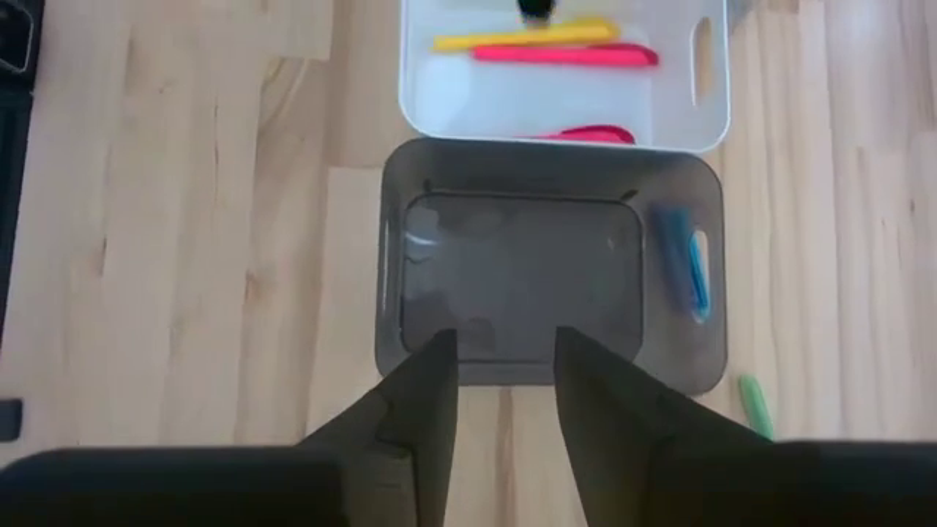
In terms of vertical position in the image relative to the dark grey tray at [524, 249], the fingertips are further down.
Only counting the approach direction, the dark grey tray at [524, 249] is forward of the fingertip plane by 229 mm.
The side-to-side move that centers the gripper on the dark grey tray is 32 mm to the right.
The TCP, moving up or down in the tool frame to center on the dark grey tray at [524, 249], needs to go 53 mm down.
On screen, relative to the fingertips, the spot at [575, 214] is higher.
